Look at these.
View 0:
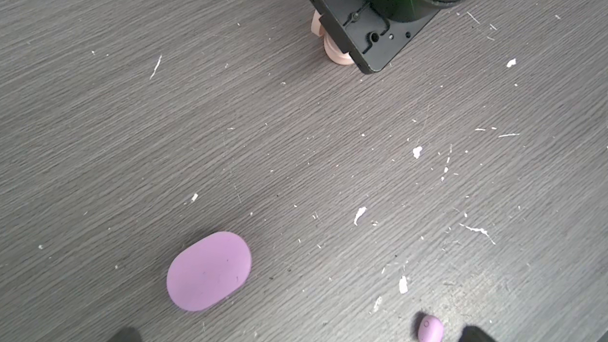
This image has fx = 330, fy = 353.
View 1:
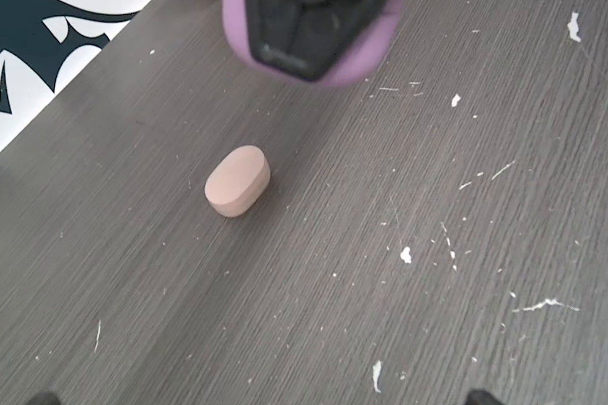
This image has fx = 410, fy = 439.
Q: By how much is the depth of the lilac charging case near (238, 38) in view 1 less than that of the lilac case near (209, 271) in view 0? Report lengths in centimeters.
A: 13.6 cm
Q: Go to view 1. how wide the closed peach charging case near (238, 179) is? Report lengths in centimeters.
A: around 6.0 cm
